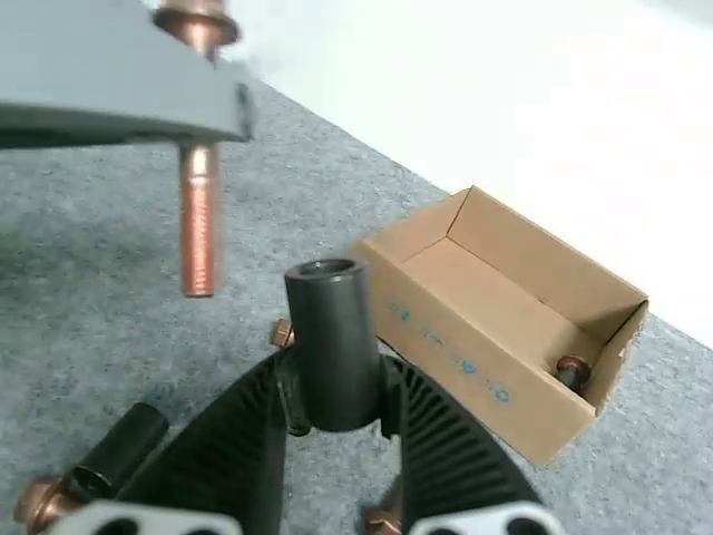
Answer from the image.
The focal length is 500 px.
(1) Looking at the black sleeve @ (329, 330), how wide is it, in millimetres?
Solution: 17 mm
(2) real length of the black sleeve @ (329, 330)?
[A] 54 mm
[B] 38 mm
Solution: B
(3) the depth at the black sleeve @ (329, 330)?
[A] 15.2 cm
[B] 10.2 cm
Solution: B
